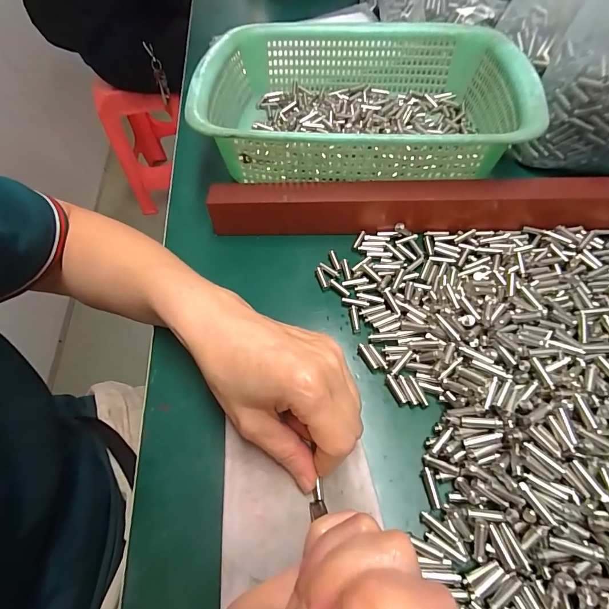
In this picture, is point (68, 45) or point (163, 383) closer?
point (163, 383)

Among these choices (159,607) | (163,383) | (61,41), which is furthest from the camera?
(61,41)

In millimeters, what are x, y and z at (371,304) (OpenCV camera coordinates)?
(51, 0, 277)

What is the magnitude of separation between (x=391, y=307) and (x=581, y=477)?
14.5cm

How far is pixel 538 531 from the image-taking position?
0.180 meters

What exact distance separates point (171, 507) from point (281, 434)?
80 millimetres

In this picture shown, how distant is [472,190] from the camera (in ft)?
0.956

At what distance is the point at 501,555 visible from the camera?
17.9 cm

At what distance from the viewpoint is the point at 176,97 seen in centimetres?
121.4

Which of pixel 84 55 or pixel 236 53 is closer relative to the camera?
pixel 236 53

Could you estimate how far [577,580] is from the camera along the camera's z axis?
16.8cm

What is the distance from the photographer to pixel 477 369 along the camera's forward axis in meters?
0.224

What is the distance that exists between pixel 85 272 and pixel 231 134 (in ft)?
0.500

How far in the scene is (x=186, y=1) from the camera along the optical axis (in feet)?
2.974

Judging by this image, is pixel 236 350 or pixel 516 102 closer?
pixel 236 350

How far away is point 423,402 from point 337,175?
20.4cm

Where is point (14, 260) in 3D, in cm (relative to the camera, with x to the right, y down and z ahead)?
(-20.3, -3.1, 25.3)

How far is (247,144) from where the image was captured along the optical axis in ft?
0.985

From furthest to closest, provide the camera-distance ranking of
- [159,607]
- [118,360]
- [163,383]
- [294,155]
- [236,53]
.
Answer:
[118,360], [236,53], [294,155], [163,383], [159,607]

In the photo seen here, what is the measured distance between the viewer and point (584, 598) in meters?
0.164

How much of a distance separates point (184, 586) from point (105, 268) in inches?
7.88

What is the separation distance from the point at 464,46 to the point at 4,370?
51.9 centimetres

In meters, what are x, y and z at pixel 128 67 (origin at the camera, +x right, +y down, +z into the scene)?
(-0.518, -0.698, 1.063)
